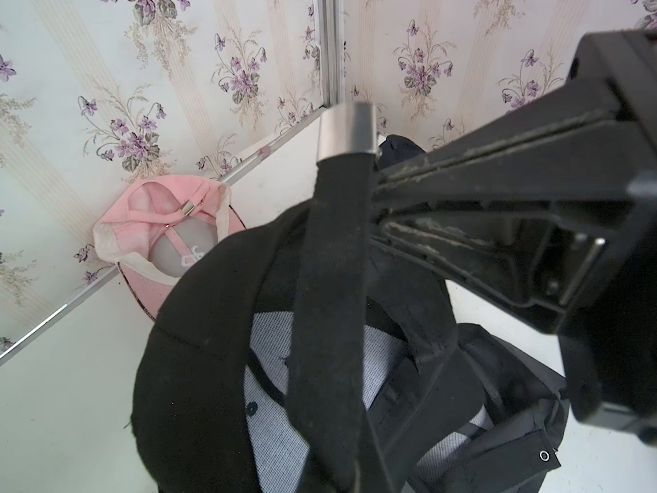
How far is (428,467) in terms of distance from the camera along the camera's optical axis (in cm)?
33.9

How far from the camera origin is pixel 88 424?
412mm

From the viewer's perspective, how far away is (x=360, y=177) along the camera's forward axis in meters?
0.09

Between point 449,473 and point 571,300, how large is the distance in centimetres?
30.1

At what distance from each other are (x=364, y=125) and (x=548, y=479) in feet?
1.41

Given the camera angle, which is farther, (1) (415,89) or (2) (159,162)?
(1) (415,89)

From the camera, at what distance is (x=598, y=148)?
7.1 cm

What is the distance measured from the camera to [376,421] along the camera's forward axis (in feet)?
0.59

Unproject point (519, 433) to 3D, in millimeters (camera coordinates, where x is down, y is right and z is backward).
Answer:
(177, 195, -333)

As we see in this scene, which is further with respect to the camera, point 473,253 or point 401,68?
point 401,68

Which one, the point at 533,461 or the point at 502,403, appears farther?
the point at 502,403

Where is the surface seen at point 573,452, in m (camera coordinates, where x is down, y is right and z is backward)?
(0.213, 0.273, -0.361)

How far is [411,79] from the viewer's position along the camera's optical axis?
0.65 meters

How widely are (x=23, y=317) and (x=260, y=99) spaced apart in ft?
1.64

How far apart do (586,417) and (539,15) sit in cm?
57.9

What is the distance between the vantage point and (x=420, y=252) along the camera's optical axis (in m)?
0.11

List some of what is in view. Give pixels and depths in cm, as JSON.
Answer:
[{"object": "silver buckle", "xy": [346, 129], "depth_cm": 9.6}]

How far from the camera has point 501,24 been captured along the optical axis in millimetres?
498
